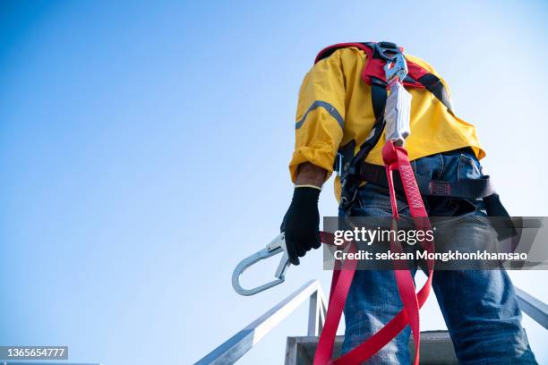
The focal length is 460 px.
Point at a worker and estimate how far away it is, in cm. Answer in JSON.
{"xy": [430, 155], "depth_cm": 135.0}
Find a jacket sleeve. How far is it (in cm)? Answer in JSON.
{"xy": [320, 115], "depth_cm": 137.4}
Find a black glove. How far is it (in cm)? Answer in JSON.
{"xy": [302, 224], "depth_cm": 137.8}
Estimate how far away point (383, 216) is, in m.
1.26
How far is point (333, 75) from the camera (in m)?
1.54
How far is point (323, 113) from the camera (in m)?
1.38
